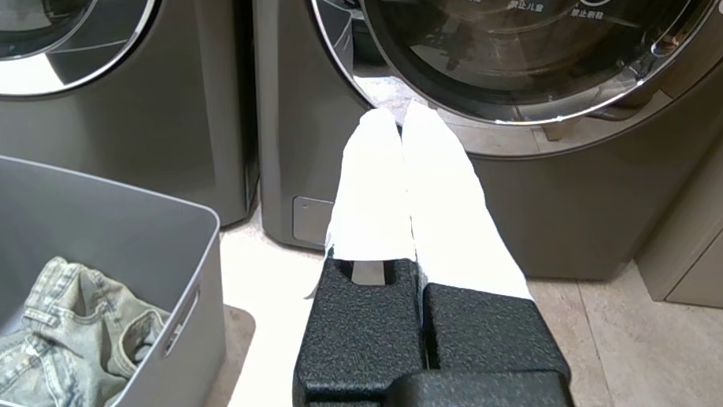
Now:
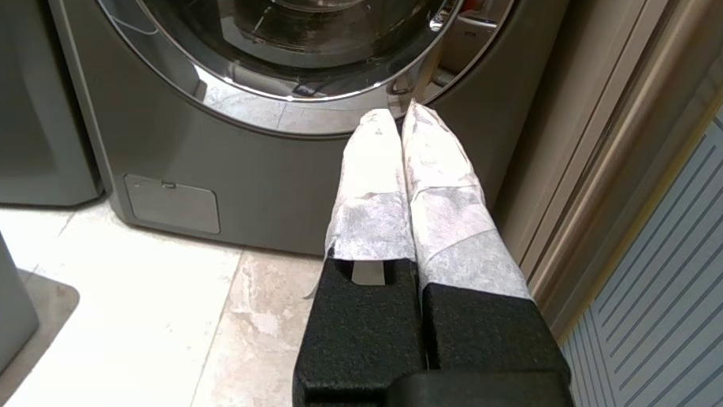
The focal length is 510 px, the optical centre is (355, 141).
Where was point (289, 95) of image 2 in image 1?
[495, 118]
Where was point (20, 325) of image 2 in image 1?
[219, 353]
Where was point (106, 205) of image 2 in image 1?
[253, 225]
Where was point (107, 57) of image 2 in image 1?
[310, 82]
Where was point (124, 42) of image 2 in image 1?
[334, 68]
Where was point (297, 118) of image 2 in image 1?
[501, 142]
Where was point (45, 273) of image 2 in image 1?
hidden
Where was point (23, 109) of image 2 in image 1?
[199, 132]
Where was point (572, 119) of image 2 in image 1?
out of view
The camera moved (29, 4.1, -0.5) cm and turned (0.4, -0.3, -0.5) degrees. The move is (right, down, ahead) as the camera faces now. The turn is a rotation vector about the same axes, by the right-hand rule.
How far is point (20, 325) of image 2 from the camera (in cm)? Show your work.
Match in image 1: (219, 353)
Lens distortion: small
Corrected for the turn = (219, 353) rotated by (-0.4, 0.3, 0.5) degrees = (220, 356)
Disparity in x = 220 − 20 = 200 px
Pixels from centre = 220 − 355 = -135 px
Depth = (focal length × move right − pixels from centre × move ahead) / disparity = (510 × 29 − (-135) × (-0.5)) / 200 = (14790 − 67.5) / 200 = 14722.5 / 200 = 73.6 cm
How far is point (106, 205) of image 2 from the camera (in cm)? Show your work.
Match in image 1: (253, 225)
Lens distortion: small
Corrected for the turn = (253, 225) rotated by (-0.4, 0.3, 0.5) degrees = (255, 228)
Disparity in x = 255 − 106 = 149 px
Pixels from centre = 255 − 355 = -100 px
Depth = (focal length × move right − pixels from centre × move ahead) / disparity = (510 × 29 − (-100) × (-0.5)) / 149 = (14790 − 50) / 149 = 14740 / 149 = 98.9 cm
